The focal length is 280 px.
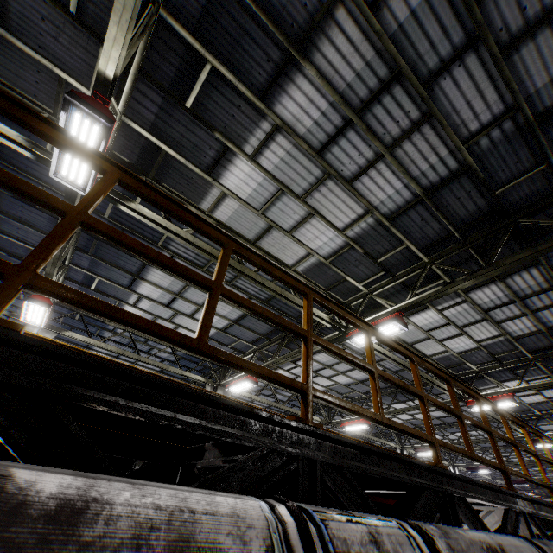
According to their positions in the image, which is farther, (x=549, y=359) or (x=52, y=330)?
(x=549, y=359)

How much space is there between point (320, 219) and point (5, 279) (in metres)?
5.95

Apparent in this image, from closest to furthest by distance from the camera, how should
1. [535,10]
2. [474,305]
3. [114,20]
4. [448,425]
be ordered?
[114,20] → [535,10] → [474,305] → [448,425]

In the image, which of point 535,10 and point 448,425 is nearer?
point 535,10

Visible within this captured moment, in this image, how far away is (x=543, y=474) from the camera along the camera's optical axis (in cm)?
501

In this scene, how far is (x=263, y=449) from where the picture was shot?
1.78 metres

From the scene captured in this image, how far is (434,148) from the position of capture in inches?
207

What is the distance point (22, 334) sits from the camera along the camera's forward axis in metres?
1.26

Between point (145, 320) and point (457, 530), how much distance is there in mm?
2624

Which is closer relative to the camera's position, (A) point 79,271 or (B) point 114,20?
(B) point 114,20

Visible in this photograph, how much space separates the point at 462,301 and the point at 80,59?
10.8 metres

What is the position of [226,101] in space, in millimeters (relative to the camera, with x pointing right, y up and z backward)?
(-889, 3132, -4949)

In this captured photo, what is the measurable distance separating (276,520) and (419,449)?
22869mm

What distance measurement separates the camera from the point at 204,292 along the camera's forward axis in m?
9.27

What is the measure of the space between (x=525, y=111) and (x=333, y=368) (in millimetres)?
11190

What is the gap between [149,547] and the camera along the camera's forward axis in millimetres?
821

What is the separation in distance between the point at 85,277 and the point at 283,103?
853 cm

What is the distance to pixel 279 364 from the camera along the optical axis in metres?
10.5

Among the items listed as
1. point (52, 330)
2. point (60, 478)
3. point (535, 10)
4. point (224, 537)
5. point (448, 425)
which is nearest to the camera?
point (60, 478)

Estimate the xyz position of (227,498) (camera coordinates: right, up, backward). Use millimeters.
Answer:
(-200, -913, -1135)

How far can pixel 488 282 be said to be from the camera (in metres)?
7.76

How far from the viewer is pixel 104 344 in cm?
1081

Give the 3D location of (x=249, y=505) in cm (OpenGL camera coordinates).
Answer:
(-11, -96, -116)
